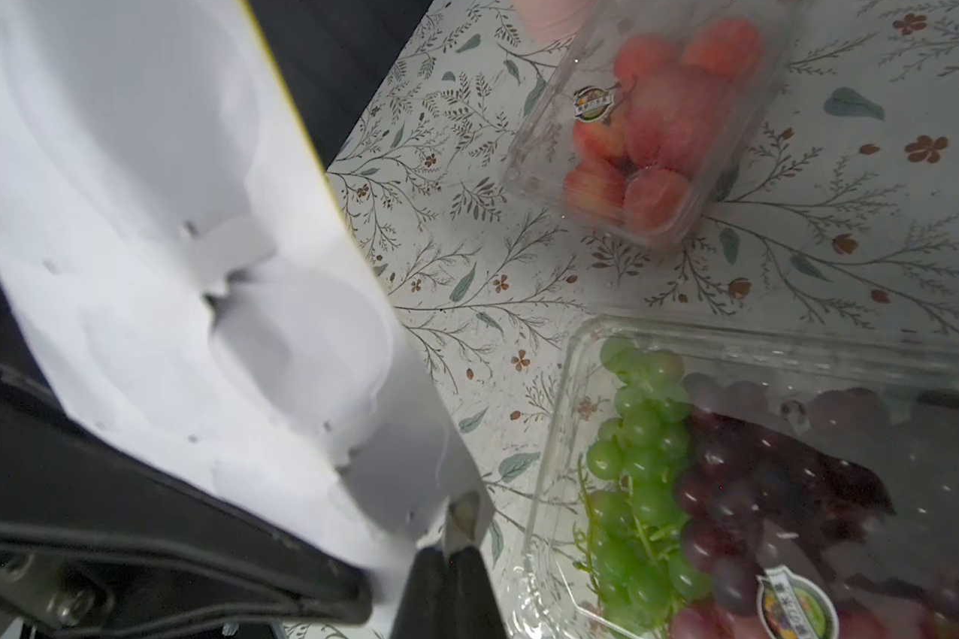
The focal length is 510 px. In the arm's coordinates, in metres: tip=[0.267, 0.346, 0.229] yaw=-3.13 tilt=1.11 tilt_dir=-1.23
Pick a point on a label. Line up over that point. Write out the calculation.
Label: pixel (795, 608)
Where the gripper would land: (682, 605)
Gap right in the picture ≈ 0.047 m
Gap up in the picture ≈ -0.003 m
Picture right, in the arm's axes = (cos(yaw), sin(yaw)) = (cos(-3.13), sin(-3.13)) = (-1.000, -0.012)
Picture up, in the arm's axes = (-sin(yaw), cos(yaw)) = (0.012, -1.000)
Move = gap right * picture right + gap up * picture up = 0.047 * (-1.000, -0.012) + (-0.003) * (0.012, -1.000) = (-0.047, 0.002) m
New position = tip + move = (0.267, 0.346) + (-0.047, 0.002) = (0.220, 0.348) m
Length of the move = sqrt((-0.047)^2 + 0.002^2) = 0.047 m
Lined up already (within 0.02 m)? 0.047 >= 0.02, so no
